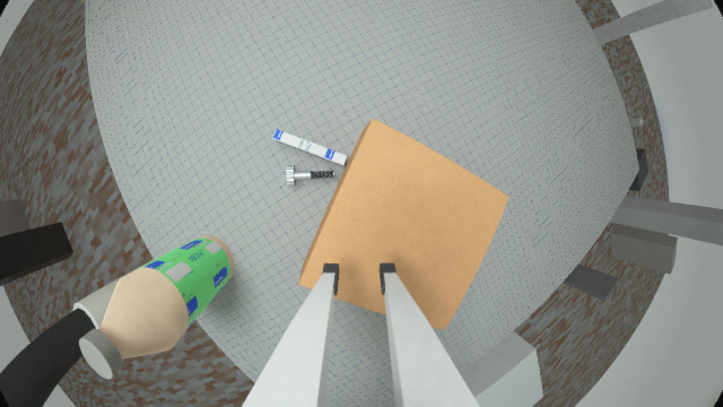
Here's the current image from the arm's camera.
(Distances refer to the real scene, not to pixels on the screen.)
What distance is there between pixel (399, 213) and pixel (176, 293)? About 8.1 inches
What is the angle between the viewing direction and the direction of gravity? About 10°
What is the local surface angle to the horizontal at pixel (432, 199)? About 0°
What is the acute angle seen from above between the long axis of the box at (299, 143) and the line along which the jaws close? About 22°
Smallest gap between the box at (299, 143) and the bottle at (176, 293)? About 5.3 inches
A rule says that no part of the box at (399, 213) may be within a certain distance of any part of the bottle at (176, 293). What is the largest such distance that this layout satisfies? About 3.4 inches
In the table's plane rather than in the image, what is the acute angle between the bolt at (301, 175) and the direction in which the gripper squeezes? About 2°
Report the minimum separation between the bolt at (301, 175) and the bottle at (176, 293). About 4.2 inches
